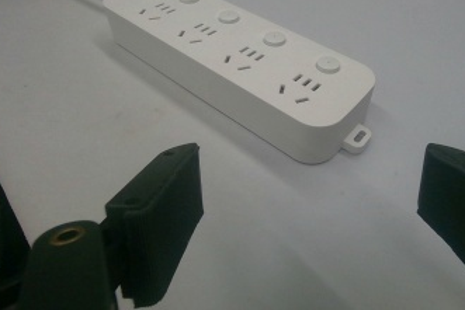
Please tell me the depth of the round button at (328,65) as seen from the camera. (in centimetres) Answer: That's 18.2 cm.
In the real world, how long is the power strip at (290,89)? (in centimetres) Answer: Looks like 19.6 cm.
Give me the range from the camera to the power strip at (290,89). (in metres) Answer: 0.168 m from the camera.
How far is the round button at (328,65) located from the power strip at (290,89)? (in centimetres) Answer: About 3.2 cm.
